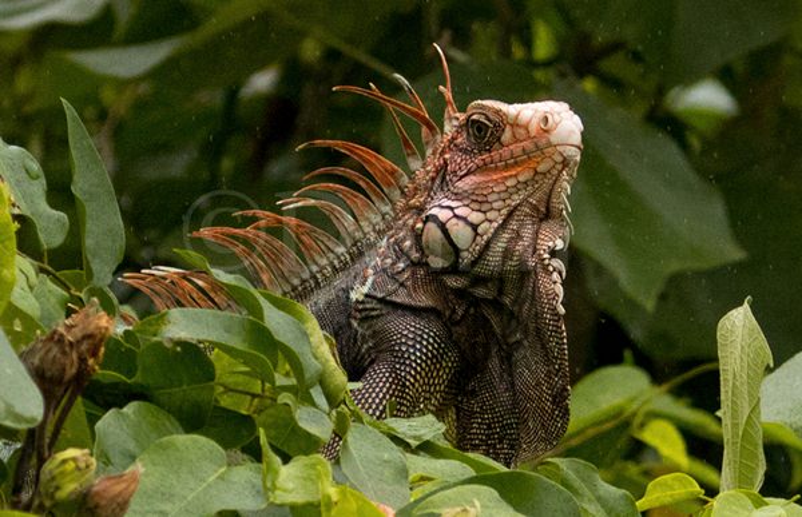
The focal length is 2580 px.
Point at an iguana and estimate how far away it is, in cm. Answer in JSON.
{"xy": [435, 269], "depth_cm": 121.4}
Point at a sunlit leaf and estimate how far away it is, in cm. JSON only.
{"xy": [742, 397], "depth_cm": 103.3}
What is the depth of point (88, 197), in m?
0.935
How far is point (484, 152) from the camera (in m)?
1.228
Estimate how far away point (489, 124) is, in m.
1.227
